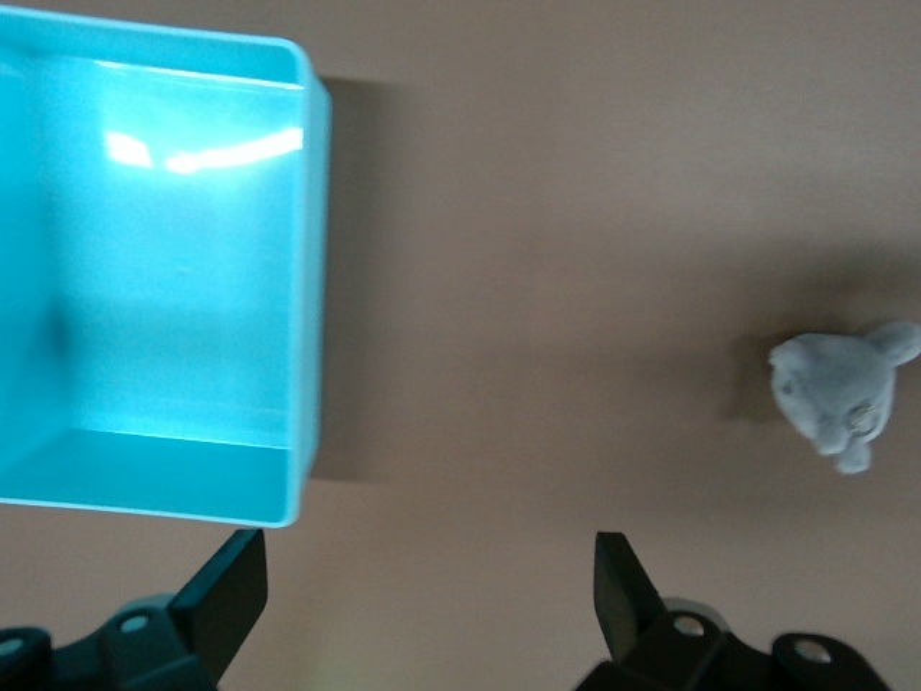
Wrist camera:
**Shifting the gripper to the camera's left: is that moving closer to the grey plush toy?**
no

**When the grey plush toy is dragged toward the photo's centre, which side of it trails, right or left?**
right

